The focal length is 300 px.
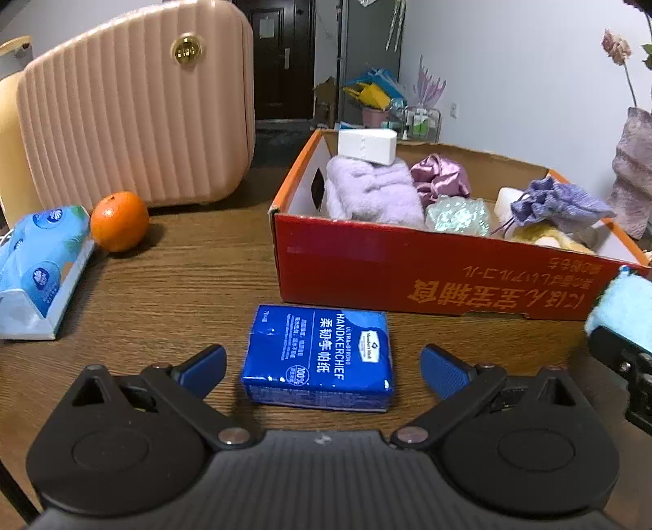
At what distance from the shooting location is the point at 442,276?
0.177m

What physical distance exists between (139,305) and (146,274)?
0.039 meters

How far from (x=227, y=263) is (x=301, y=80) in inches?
172.71

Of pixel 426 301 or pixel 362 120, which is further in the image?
pixel 362 120

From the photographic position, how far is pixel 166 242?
0.869ft

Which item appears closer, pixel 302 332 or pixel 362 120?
pixel 302 332

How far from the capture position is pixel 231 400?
15.0cm

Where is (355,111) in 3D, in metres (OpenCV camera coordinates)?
(0.270, -1.425, 2.422)

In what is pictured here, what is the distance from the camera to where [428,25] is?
1.513 meters

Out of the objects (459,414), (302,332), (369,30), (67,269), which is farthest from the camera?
(369,30)

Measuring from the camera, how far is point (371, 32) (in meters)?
2.015

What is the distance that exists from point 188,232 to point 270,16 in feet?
14.566

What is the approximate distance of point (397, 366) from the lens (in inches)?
6.69

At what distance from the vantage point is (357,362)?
0.143 metres

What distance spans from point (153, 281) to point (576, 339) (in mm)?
346

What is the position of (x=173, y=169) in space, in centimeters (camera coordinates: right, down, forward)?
(-15.4, -10.5, 27.1)

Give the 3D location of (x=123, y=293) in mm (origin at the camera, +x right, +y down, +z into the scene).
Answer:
(-164, 17, 209)

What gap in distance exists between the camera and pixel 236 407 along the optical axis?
14.7 cm

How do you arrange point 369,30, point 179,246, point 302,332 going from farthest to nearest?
point 369,30 → point 179,246 → point 302,332

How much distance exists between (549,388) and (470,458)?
0.056 meters

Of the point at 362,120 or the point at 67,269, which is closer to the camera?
the point at 67,269

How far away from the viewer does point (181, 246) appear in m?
0.260

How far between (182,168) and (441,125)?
177.8 cm
